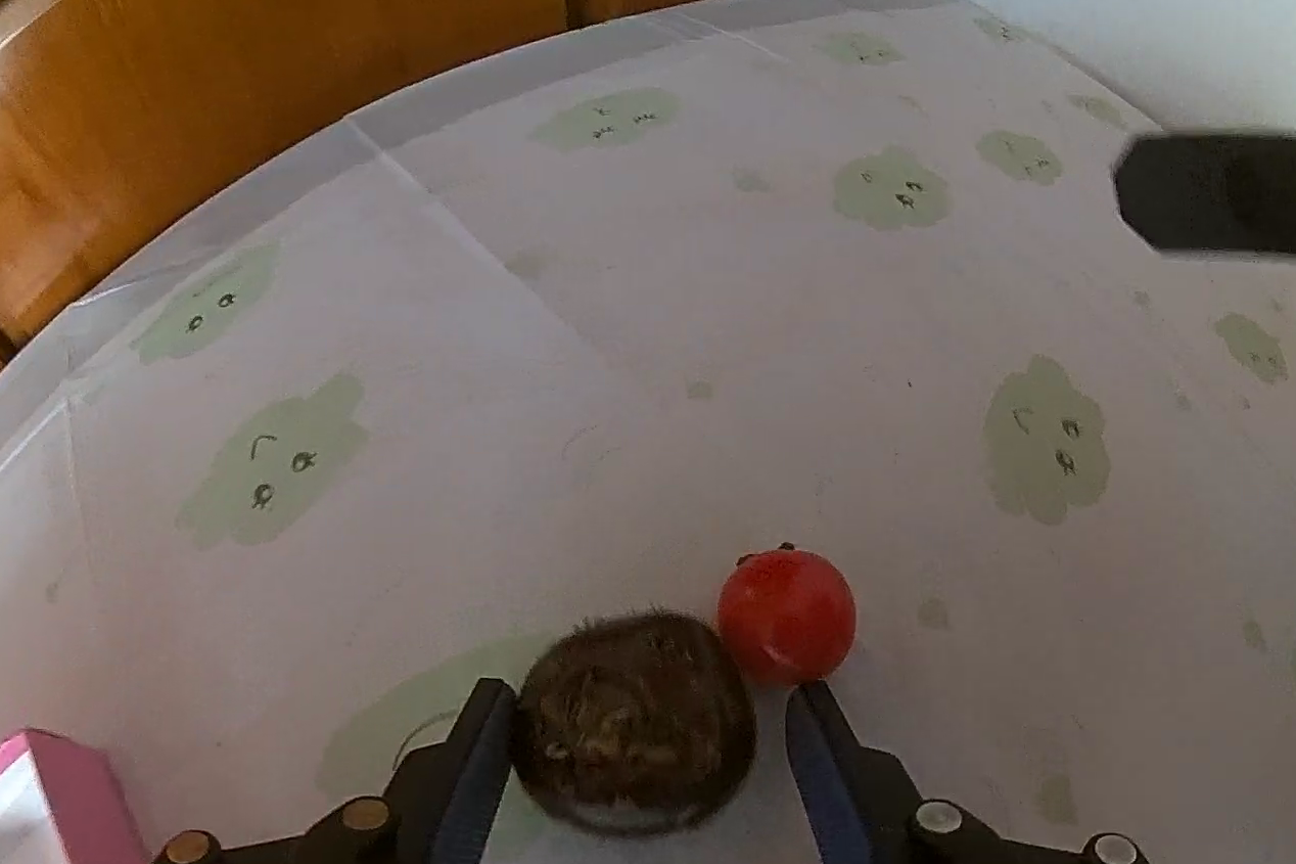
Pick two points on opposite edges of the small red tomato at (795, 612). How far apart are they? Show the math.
Actual span ~ 2.7 cm
Edges: (722, 636), (853, 595)
Apparent span = sqrt((853 - 722)**2 + (636 - 595)**2) = 137 px
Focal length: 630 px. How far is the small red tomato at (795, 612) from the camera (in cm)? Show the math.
Depth = focal length * actual span / apparent span = 630 * 2.7 / 137 = 12.4 cm
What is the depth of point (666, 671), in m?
0.109
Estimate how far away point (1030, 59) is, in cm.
31.1
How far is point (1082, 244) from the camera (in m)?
0.204
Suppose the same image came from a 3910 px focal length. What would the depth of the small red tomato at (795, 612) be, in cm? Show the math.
Depth = focal length * actual span / apparent span = 3910 * 2.7 / 137 = 77.1 cm
